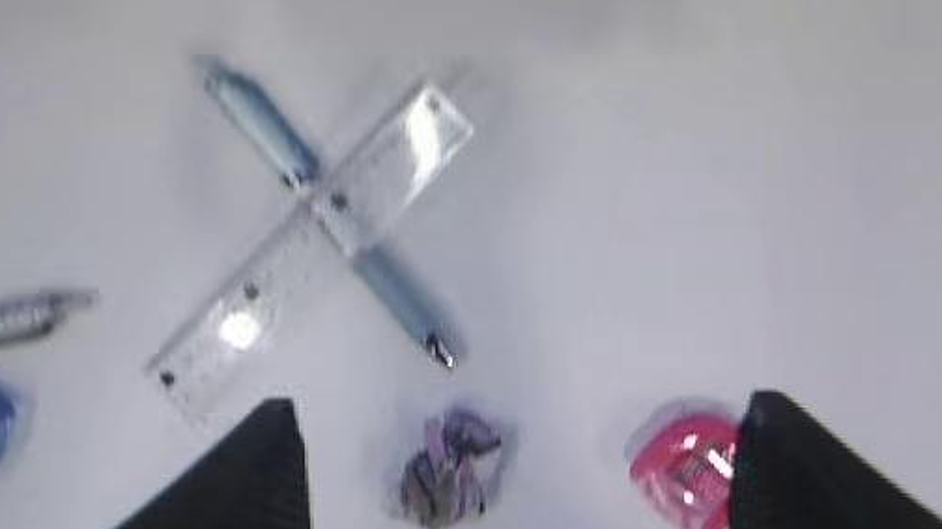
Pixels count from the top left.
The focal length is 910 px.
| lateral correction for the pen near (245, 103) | Left |
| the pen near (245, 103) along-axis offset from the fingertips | 9 inches |
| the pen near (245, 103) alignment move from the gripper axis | 4 inches to the left / 1 inch down |
